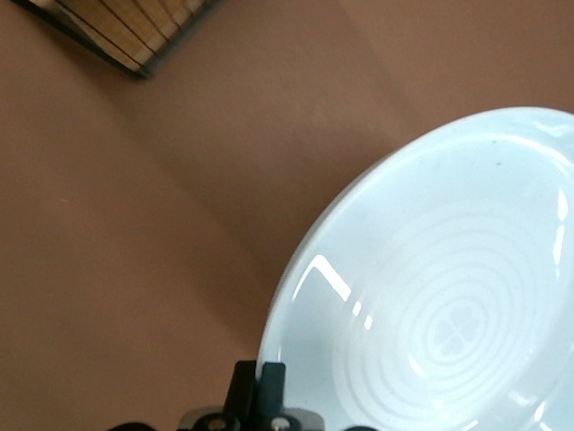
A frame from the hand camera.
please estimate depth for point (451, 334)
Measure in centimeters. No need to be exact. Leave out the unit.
19

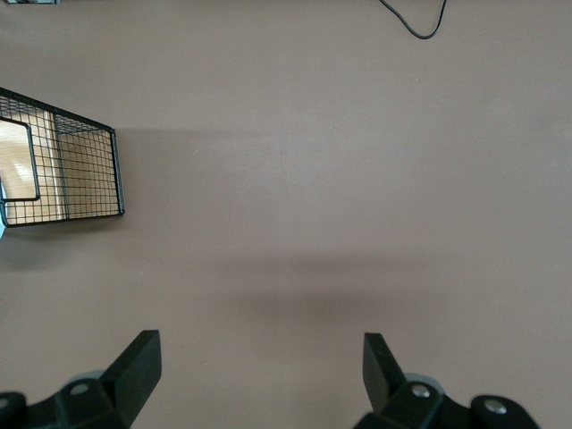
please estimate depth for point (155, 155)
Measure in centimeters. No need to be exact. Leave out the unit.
61

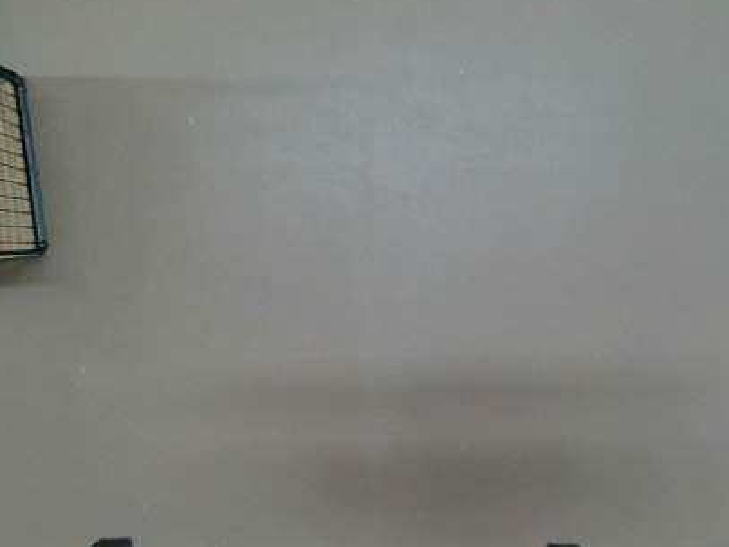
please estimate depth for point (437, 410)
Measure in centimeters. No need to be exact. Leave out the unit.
62

